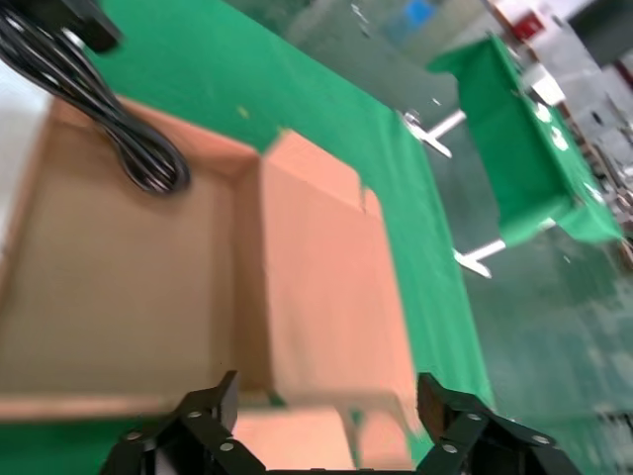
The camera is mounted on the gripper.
The estimated depth of the point at <209, 120> from the camera is 44.9 centimetres.
From where the picture was taken, the point at <462, 76> is about 225.0 centimetres away.
Between the point at <122, 193> and the point at <466, 235>, the one that comes first in depth is the point at <122, 193>.
